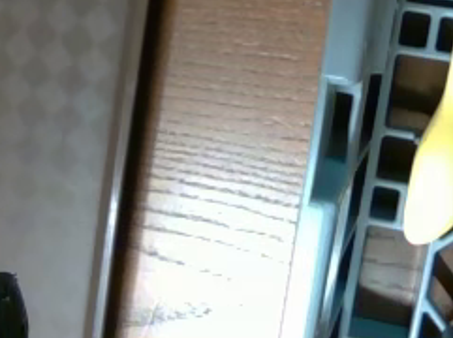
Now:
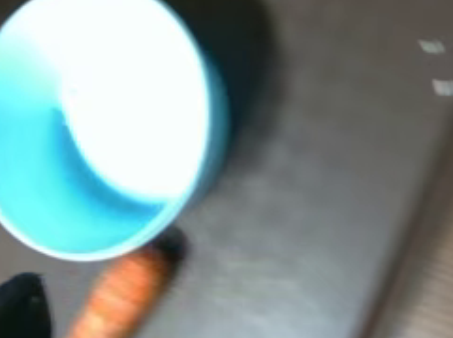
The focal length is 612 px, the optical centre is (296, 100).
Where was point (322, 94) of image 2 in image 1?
out of view
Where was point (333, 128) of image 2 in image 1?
out of view
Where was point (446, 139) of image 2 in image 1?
out of view
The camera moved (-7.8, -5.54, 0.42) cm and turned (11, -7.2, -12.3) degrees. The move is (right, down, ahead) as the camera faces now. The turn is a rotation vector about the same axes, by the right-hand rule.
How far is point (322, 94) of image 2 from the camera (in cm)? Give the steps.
Same point in image 1: out of view, so can't triangulate
Estimated depth ≈ 27.7 cm
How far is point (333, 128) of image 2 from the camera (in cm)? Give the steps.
Same point in image 1: out of view, so can't triangulate
Estimated depth ≈ 27.4 cm
